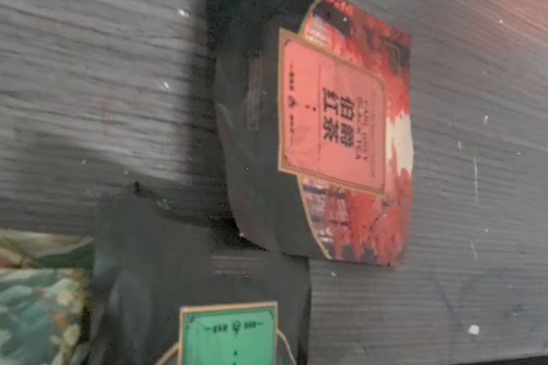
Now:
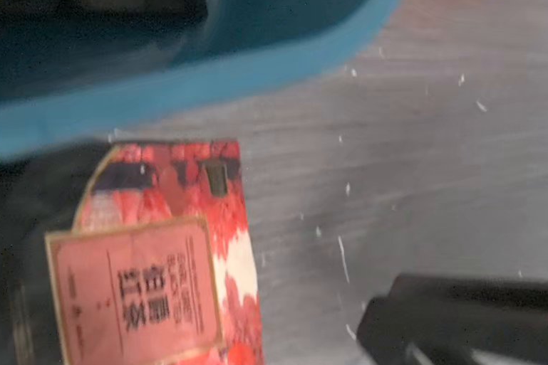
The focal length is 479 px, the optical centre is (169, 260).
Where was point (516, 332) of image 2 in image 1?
moved
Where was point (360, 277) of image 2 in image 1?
[486, 202]
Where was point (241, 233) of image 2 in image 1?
[404, 114]
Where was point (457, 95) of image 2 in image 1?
out of view
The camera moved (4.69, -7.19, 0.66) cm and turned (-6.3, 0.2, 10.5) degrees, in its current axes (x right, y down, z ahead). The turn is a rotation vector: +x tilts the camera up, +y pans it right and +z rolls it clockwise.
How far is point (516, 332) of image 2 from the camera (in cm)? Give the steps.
Match in image 1: it moved, so can't triangulate
Estimated depth ≈ 10.4 cm
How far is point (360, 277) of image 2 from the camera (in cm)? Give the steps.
Match in image 1: (486, 202)
Lens distortion: small
Without the rotation = (486, 202) rotated by (6.3, -0.2, -10.5) degrees = (471, 89)
Disparity in y = 89 - 277 = -188 px
Pixels from centre = 89 - 260 = -171 px
Depth = (focal length × move down - pixels from centre × move ahead) / disparity = (479 × (-7.19) - (-171) × 0.66) / (-188) = (-3444.01 - (-112.86)) / (-188) = -3331.15 / (-188) = 17.7 cm
